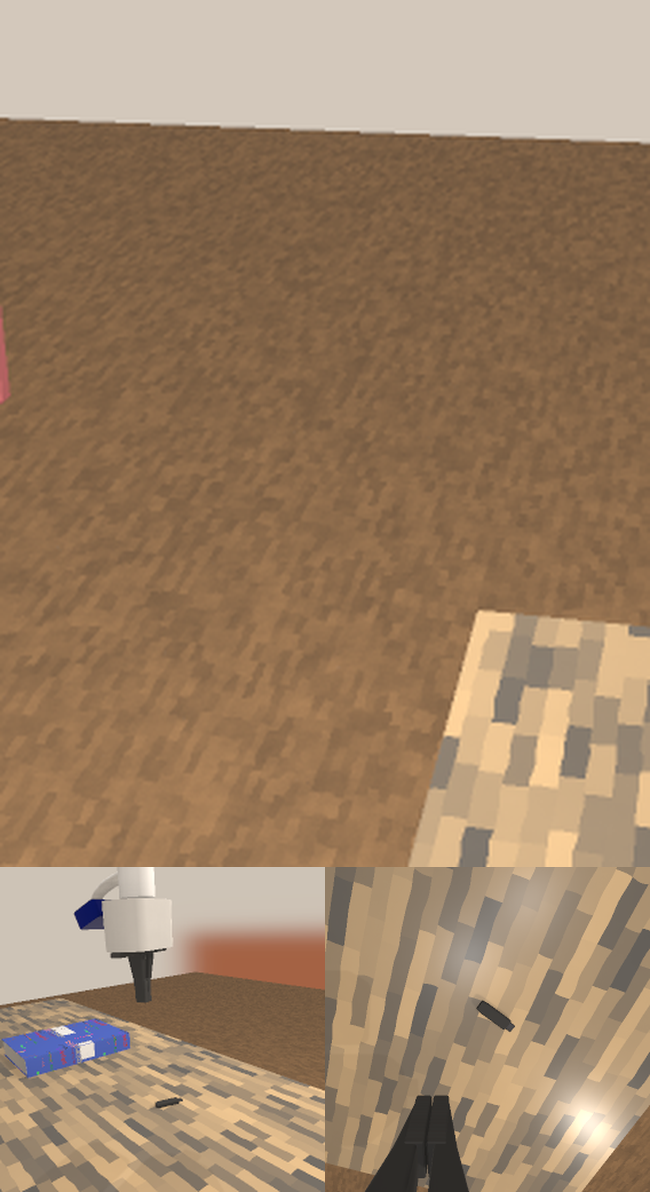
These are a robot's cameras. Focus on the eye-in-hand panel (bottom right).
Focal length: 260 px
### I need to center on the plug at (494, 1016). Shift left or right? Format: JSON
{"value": "right"}

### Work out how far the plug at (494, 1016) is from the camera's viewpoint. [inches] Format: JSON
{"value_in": 10.1}

